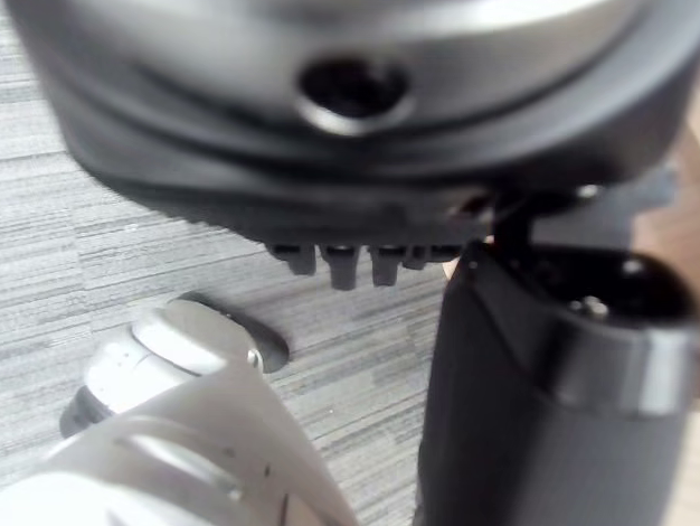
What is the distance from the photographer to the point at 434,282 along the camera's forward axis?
0.669m

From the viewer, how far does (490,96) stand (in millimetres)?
45

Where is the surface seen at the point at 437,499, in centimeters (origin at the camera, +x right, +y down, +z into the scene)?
(1.7, 4.5, 6.1)

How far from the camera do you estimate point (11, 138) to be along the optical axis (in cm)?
54.3

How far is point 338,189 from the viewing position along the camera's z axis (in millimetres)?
54

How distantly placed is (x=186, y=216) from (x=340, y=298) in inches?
21.63

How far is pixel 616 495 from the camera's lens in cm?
3.9

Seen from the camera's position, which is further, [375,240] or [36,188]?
[36,188]

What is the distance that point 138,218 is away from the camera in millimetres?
560

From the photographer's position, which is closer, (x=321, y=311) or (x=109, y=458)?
(x=109, y=458)

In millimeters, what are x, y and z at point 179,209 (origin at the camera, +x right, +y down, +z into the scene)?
(-31, -10, 64)

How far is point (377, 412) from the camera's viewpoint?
581 mm

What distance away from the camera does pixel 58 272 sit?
0.515 m

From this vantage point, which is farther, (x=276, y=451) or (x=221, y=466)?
(x=276, y=451)

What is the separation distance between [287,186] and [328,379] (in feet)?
1.847

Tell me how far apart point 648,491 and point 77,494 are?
0.568 ft

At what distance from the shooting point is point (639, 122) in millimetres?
43

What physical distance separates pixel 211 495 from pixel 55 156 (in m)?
0.633

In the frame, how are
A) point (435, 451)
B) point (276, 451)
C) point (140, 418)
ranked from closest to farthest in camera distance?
point (435, 451), point (140, 418), point (276, 451)

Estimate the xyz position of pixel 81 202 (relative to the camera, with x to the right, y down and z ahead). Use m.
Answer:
(-0.416, -0.093, 0.546)

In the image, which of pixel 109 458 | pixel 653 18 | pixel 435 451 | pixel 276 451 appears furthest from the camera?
pixel 276 451

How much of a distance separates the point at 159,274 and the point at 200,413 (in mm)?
419

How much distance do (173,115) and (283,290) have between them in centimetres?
55.5
